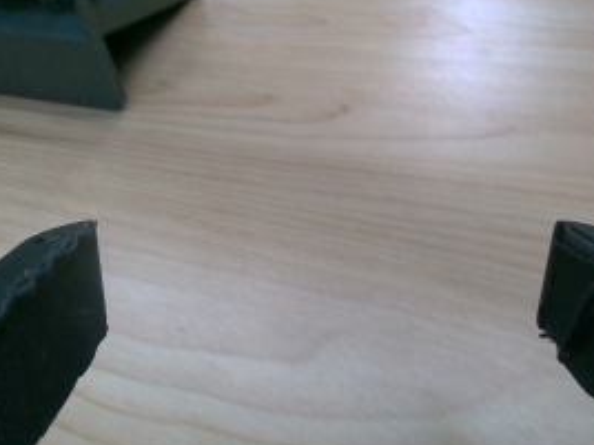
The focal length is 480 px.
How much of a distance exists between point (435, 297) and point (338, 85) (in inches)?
4.10

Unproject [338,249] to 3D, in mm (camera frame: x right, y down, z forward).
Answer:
(14, 9, 164)

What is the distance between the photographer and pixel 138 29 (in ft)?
0.796

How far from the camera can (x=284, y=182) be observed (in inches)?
7.15

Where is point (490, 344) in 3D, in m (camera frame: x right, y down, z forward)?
(0.057, 0.036, 0.145)

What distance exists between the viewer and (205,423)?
13.6 cm

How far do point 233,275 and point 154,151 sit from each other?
68 millimetres

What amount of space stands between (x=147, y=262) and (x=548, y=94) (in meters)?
0.172

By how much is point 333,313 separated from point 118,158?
4.27 inches

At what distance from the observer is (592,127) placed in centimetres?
18.8

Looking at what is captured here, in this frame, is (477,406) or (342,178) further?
(342,178)

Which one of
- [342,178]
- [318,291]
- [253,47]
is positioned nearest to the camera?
[318,291]

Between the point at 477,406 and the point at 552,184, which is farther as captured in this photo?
the point at 552,184

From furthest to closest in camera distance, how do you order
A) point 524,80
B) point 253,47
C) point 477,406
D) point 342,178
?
point 253,47 > point 524,80 > point 342,178 > point 477,406

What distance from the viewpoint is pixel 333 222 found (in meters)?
0.170

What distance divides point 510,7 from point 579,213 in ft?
0.396

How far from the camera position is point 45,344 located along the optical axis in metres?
0.071

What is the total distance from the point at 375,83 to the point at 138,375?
15.0 cm

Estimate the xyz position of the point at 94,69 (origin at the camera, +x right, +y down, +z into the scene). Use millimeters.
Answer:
(-82, -62, 190)

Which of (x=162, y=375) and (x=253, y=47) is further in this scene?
(x=253, y=47)

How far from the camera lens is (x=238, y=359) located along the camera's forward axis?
146 millimetres

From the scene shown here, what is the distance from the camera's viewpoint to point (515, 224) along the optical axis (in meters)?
0.166

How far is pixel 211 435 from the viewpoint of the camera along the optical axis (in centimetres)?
13.4
